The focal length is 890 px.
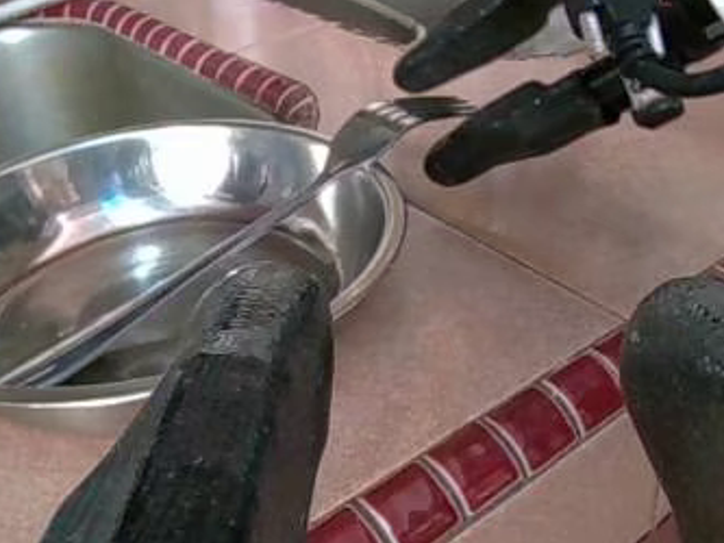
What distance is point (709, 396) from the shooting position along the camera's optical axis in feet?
0.26

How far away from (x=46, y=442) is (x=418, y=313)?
10.5cm

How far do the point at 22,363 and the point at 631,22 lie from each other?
18.4 cm

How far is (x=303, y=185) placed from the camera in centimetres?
29.3

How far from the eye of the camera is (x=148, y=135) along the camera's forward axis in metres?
0.31

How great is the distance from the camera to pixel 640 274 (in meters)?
0.26

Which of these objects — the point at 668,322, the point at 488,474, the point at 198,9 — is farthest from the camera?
the point at 198,9

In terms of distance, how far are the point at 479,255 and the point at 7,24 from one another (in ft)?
1.33

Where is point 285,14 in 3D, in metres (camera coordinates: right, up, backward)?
(-0.044, 0.150, -0.507)

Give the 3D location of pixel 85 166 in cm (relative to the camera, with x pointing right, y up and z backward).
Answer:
(-9.3, 3.6, -30.1)

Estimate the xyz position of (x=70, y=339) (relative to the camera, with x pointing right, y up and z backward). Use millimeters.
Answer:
(-82, -19, -254)

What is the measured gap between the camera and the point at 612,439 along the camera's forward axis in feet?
0.75

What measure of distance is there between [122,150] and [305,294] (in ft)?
0.74

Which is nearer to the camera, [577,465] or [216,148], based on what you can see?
[577,465]

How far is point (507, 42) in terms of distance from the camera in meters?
0.28

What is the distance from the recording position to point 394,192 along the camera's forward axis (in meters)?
0.26

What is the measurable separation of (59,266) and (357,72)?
7.45 inches

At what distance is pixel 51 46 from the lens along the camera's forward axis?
55.7 centimetres

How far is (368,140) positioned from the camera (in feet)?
0.92

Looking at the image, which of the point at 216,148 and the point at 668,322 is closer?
the point at 668,322

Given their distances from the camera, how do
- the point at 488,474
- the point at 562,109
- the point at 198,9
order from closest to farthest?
the point at 488,474
the point at 562,109
the point at 198,9

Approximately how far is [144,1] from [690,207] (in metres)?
0.38
